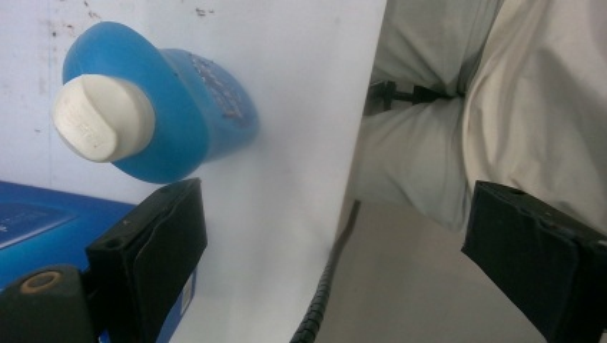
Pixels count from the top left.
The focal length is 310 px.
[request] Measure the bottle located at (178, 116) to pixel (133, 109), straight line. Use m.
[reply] 0.022
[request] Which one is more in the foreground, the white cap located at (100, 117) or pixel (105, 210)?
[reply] white cap located at (100, 117)
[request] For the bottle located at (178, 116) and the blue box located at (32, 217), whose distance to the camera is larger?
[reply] blue box
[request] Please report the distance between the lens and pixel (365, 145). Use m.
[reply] 0.443
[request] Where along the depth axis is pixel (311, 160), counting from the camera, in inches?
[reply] 12.2
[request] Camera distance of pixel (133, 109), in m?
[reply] 0.115
